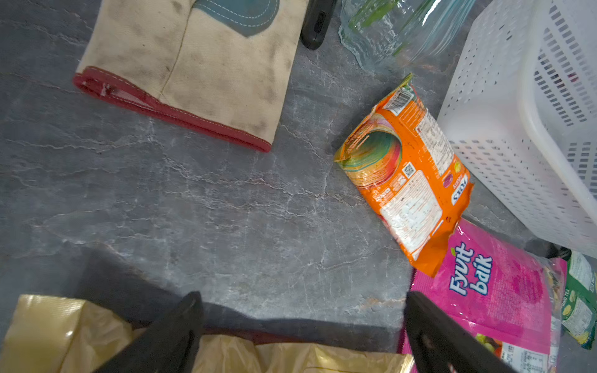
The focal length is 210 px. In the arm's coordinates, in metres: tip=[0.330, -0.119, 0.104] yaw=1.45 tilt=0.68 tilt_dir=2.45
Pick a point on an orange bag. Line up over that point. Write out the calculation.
Orange bag: at (396, 157)
Where the gripper would land: (258, 257)
Gap right in the picture ≈ 0.124 m
Gap up in the picture ≈ 0.083 m
Picture right, in the arm's axes = (cos(yaw), sin(yaw)) = (cos(1.45), sin(1.45)) = (0.121, 0.993)
Picture up, in the arm's axes = (-sin(yaw), cos(yaw)) = (-0.993, 0.121)
Move = gap right · picture right + gap up · picture up = 0.124 · (0.121, 0.993) + 0.083 · (-0.993, 0.121) = (-0.067, 0.133) m
Goal = tip + move = (0.330, -0.119) + (-0.067, 0.133) = (0.263, 0.014) m
Distance to move = √((-0.067)² + 0.133²) = 0.149 m
Lined up before the move (within 0.02 m)? 0.149 ≥ 0.02, so no
